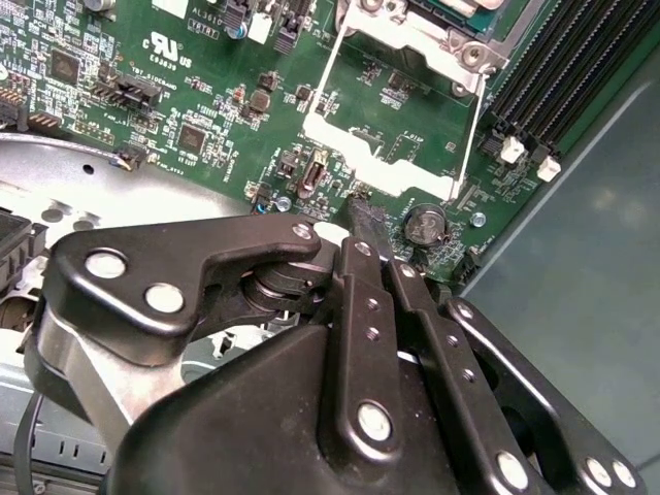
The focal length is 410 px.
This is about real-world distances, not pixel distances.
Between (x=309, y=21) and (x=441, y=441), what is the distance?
0.514ft

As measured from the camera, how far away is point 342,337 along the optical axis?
7.8 centimetres

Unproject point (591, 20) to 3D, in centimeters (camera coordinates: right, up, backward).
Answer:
(10.4, 8.9, -15.9)

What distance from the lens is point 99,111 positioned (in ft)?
0.605

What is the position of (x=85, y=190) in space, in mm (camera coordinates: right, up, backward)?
(-134, 30, -222)

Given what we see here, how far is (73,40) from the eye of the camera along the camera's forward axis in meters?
0.168

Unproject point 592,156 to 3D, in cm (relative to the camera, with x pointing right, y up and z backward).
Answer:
(11.8, 4.0, -18.0)

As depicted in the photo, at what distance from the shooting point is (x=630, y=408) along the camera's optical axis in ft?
0.416

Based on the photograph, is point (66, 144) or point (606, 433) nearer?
point (606, 433)

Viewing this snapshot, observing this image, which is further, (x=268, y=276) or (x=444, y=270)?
(x=444, y=270)

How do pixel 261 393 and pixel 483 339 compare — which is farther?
pixel 483 339

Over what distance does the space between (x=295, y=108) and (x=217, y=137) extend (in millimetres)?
40

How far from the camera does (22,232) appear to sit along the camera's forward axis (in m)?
0.160

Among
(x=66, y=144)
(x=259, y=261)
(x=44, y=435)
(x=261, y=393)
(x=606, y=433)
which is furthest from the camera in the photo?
(x=66, y=144)

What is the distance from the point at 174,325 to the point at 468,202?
6.91 inches

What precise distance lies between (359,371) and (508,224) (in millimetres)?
172

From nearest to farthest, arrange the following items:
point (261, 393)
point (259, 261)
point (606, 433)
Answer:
point (261, 393) → point (259, 261) → point (606, 433)

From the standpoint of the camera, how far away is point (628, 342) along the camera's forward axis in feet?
0.443

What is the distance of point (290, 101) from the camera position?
181 mm

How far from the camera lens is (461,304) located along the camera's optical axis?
12.5 cm

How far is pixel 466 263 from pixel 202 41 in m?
0.167

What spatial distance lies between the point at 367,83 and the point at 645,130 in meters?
0.112

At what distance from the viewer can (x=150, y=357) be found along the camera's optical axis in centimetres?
6.6
